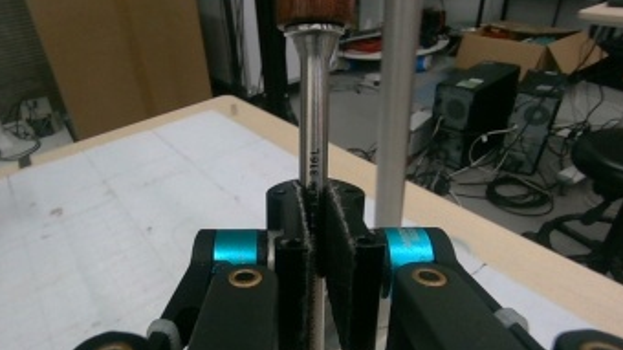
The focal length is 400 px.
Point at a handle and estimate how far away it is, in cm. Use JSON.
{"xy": [312, 2], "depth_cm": 8.9}
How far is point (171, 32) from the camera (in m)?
1.969
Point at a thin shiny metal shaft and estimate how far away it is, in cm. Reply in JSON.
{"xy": [316, 37], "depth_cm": 9.1}
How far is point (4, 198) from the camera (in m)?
0.602
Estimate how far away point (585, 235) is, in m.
1.205
